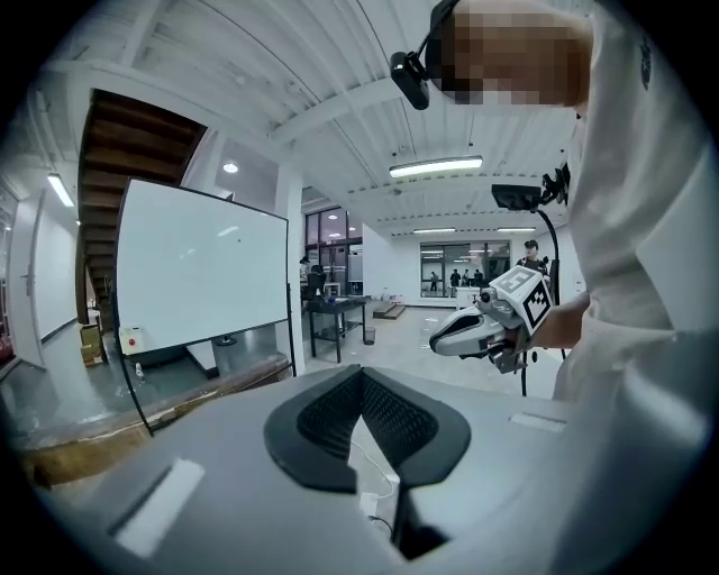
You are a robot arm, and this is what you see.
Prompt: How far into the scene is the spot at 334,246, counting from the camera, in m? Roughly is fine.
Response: about 5.13 m

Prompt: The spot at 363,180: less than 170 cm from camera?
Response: no

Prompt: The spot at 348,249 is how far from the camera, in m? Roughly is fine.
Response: about 5.14 m

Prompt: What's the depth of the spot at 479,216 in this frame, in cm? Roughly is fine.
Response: about 367 cm

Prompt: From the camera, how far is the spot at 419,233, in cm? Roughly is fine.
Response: about 484 cm

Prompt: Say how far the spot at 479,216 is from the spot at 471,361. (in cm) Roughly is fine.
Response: about 365 cm

